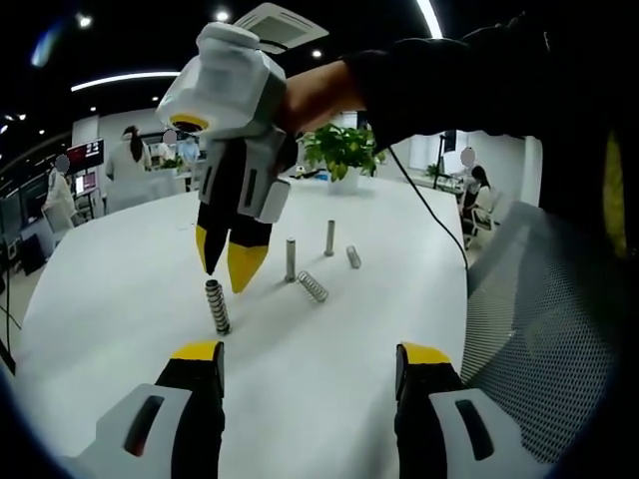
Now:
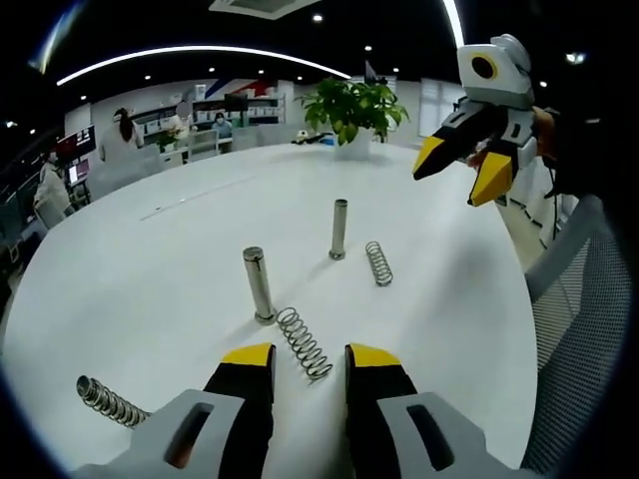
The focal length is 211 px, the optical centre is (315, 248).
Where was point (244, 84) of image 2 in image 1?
hidden
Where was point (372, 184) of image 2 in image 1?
[356, 213]
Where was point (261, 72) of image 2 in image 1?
hidden
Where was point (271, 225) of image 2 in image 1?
[285, 238]
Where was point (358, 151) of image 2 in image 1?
[348, 186]
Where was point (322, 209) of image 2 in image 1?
[319, 229]
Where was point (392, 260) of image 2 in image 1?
[363, 257]
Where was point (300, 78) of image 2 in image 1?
hidden
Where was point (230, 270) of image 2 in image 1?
[265, 260]
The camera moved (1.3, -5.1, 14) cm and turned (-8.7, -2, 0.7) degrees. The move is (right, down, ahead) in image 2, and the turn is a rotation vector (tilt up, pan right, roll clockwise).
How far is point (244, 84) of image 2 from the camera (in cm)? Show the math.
Same point in image 1: hidden, so can't triangulate
Estimated depth ≈ 453.7 cm
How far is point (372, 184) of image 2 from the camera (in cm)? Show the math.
Same point in image 1: (356, 213)
Lens distortion: small
Without the rotation = (356, 213) rotated by (8.7, 2, -0.7) degrees = (365, 178)
Shift in x = 365 − 372 = -7 px, too small to triangulate
Estimated depth ≈ 44.5 cm
